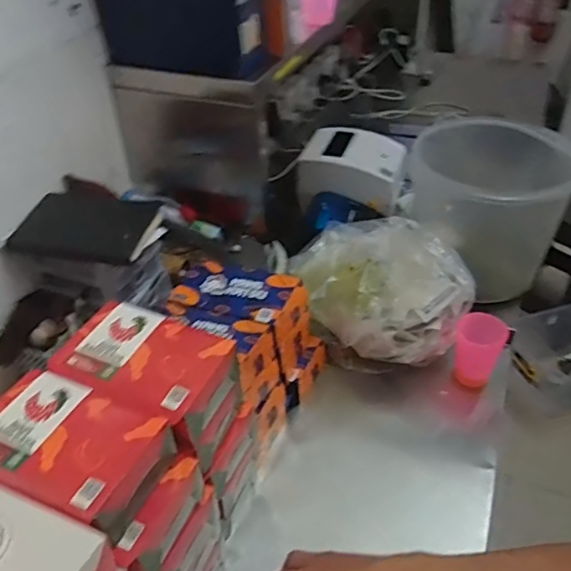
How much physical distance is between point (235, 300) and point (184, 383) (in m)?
0.269

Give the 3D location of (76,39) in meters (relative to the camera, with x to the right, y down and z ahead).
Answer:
(-0.350, -0.412, 0.940)

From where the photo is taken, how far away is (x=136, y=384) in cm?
58.8

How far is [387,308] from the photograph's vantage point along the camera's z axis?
38.12 inches

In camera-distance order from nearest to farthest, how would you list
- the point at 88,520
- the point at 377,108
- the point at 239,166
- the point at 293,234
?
1. the point at 88,520
2. the point at 239,166
3. the point at 293,234
4. the point at 377,108

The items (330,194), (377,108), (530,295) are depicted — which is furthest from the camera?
(530,295)

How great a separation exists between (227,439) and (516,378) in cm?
133.7

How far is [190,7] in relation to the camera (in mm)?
884

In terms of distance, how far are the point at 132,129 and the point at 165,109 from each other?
3.66 inches

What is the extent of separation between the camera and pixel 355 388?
1.029 meters

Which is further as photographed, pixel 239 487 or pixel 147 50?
pixel 147 50

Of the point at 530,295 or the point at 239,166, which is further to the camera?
the point at 530,295

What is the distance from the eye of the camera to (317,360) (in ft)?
3.204

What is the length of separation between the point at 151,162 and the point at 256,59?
1.038 ft

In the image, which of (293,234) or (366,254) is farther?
(293,234)

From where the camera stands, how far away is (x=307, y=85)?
6.184 feet

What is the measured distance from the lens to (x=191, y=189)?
1143 mm

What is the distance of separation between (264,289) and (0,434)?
0.425 metres

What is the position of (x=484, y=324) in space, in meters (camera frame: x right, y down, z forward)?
(0.332, 0.065, 0.937)

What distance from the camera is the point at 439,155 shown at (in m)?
1.597

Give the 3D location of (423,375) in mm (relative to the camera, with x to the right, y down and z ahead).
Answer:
(255, 166, 1037)

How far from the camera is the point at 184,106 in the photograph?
103.1cm

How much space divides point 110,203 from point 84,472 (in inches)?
24.37
